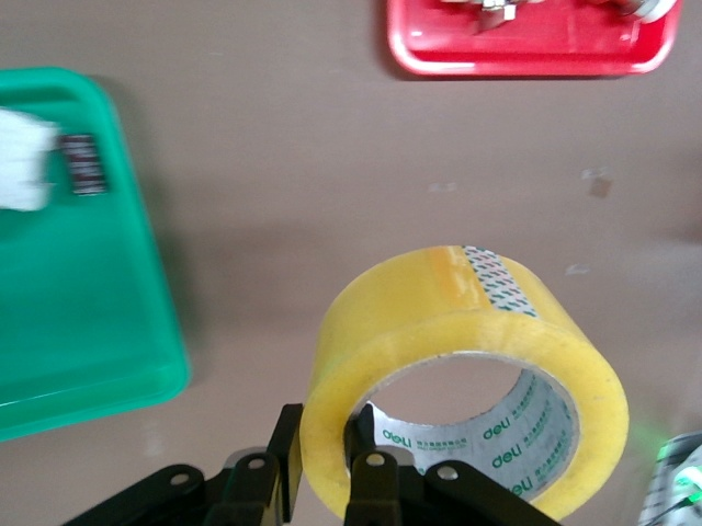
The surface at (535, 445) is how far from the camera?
16.8 cm
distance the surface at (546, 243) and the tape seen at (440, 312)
49.3 cm
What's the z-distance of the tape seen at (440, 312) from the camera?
12.3 cm
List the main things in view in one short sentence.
There is a yellowish roll of tape, a black gripper, a green tray holding a white item and a small dark item, a red tray with metallic items, and part of a device with a green light.
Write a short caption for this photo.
Gripper holding a roll of tape
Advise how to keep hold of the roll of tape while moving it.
Keep its wall pinched between the jaws
